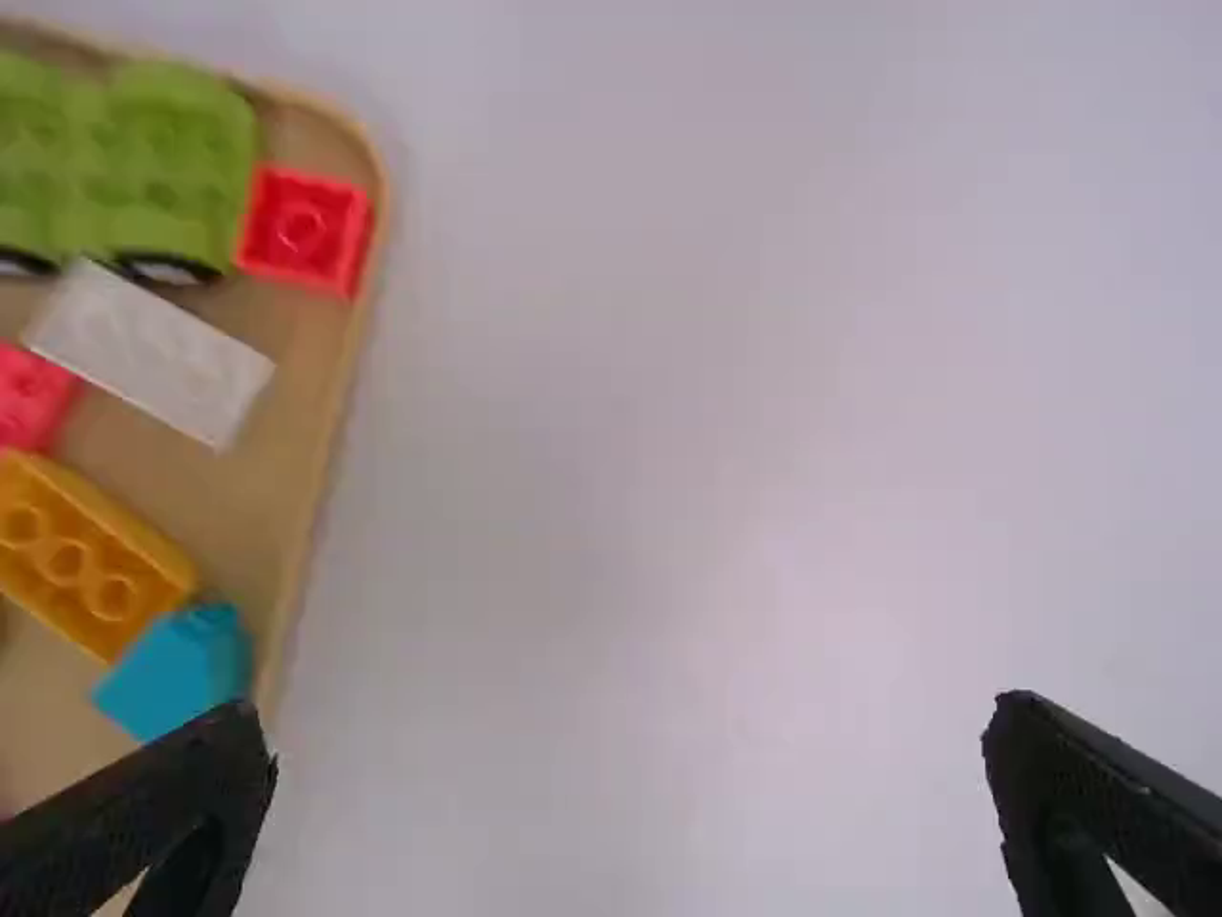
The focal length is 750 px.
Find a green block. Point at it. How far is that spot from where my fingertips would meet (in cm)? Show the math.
Where the fingertips would meet: at (631, 736), depth ≈ 9.5 cm
Green block: at (168, 163), depth ≈ 21.8 cm
Forward = object depth − fingertip depth = 21.8 − 9.5 = 12.3 cm
Right of the fingertips ≈ -13.6 cm
Down from the fingertips ≈ -12.4 cm
Total distance = √(forward² + right² + down²) = √(12.3² + (-13.6)² + (-12.4)²) = 22.1 cm
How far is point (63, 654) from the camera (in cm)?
23.1
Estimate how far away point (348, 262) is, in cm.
22.7
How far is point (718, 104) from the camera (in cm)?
26.5
